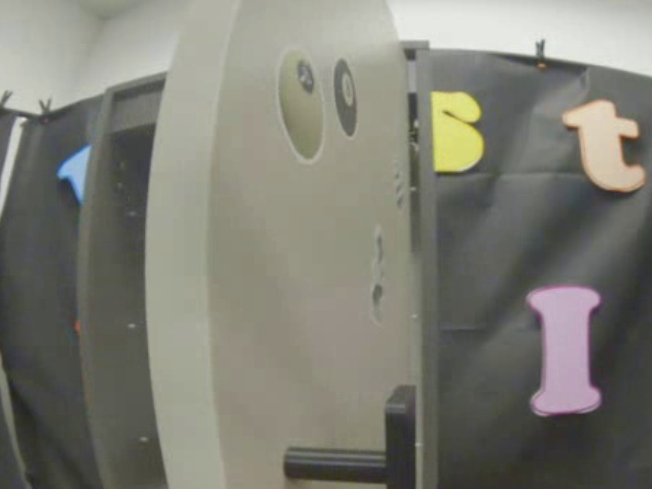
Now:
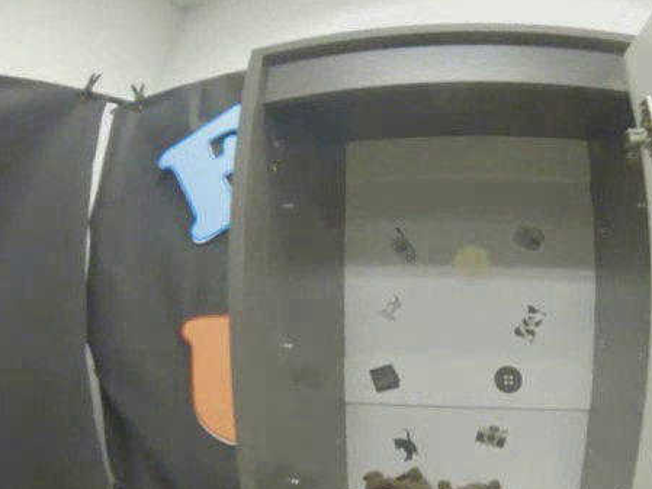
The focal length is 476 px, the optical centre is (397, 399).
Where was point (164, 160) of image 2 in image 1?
[63, 170]
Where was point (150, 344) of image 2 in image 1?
[49, 340]
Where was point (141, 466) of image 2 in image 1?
[46, 453]
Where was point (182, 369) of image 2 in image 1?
[75, 361]
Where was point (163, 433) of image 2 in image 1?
[64, 421]
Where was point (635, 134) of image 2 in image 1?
[396, 131]
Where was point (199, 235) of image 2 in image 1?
hidden
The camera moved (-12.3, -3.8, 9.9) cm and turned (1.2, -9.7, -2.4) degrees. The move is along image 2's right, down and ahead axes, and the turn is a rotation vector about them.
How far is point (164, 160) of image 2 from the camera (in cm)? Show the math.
Same point in image 1: (63, 170)
Lens distortion: too large to triangulate
Depth by eye ≈ 92.8 cm
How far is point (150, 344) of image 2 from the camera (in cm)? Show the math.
Same point in image 1: (49, 340)
Lens distortion: too large to triangulate
Depth by eye ≈ 98.0 cm
